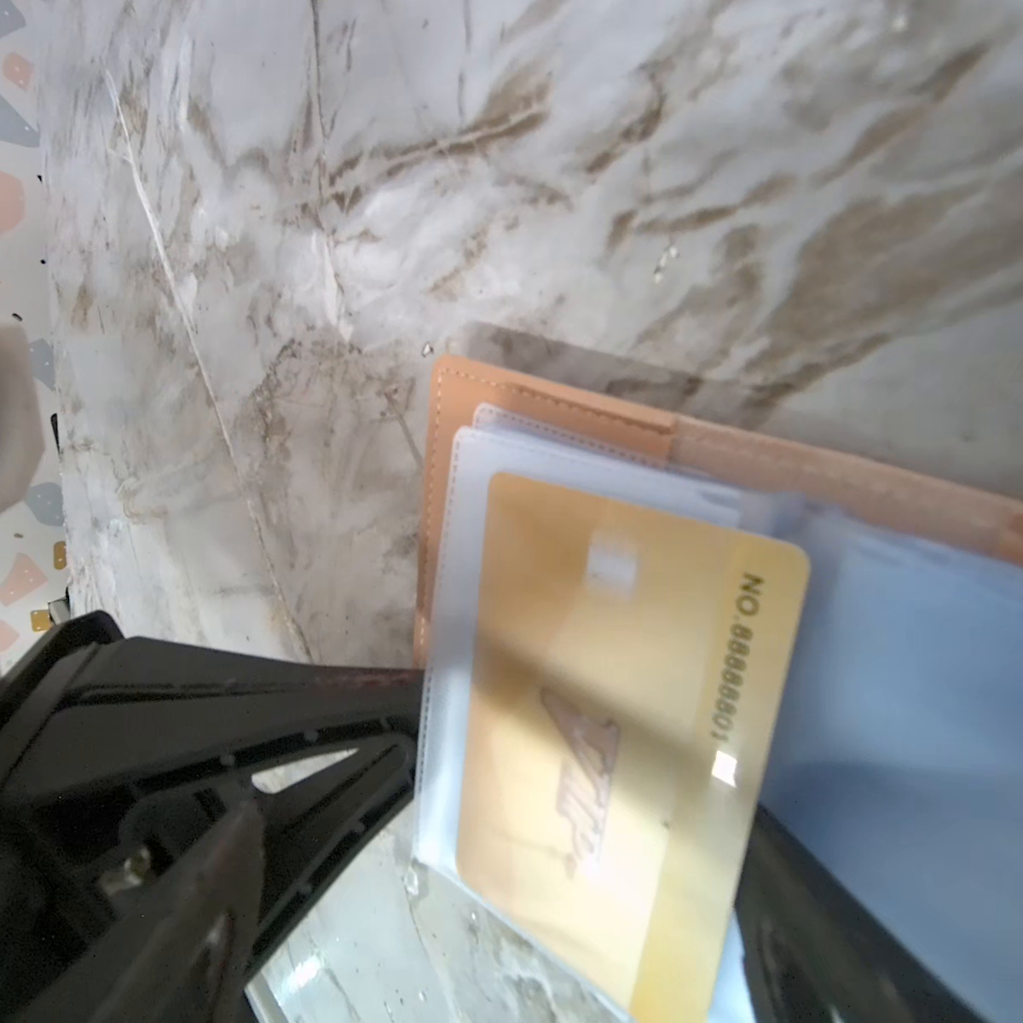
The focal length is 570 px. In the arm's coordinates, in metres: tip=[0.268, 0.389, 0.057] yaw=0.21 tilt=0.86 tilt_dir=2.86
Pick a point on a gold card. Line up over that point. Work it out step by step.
Gold card: pixel (626, 708)
Spot straight below the gripper: (547, 796)
Offset right in the picture ≈ 0.015 m
Offset up in the picture ≈ 0.019 m
Picture right, in the arm's axes = (cos(yaw), sin(yaw)) = (cos(0.21), sin(0.21)) = (0.978, 0.208)
Picture up, in the arm's axes = (-sin(yaw), cos(yaw)) = (-0.208, 0.978)
Move = offset right × picture right + offset up × picture up = 0.015 × (0.978, 0.208) + 0.019 × (-0.208, 0.978) = (0.011, 0.022) m
New position = tip + move = (0.268, 0.389) + (0.011, 0.022) = (0.279, 0.411) m
Distance to move = √(0.011² + 0.022²) = 0.025 m
Lined up before the move (within 0.02 m)? 0.025 ≥ 0.02, so no
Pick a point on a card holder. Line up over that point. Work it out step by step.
Card holder: pixel (839, 478)
Spot straight below the gripper: (547, 796)
Offset right in the picture ≈ 0.040 m
Offset up in the picture ≈ 0.055 m
Picture right, in the arm's axes = (cos(yaw), sin(yaw)) = (cos(0.21), sin(0.21)) = (0.978, 0.208)
Picture up, in the arm's axes = (-sin(yaw), cos(yaw)) = (-0.208, 0.978)
Move = offset right × picture right + offset up × picture up = 0.040 × (0.978, 0.208) + 0.055 × (-0.208, 0.978) = (0.028, 0.062) m
New position = tip + move = (0.268, 0.389) + (0.028, 0.062) = (0.296, 0.451) m
Distance to move = √(0.028² + 0.062²) = 0.068 m
Lined up before the move (within 0.02 m)? 0.068 ≥ 0.02, so no
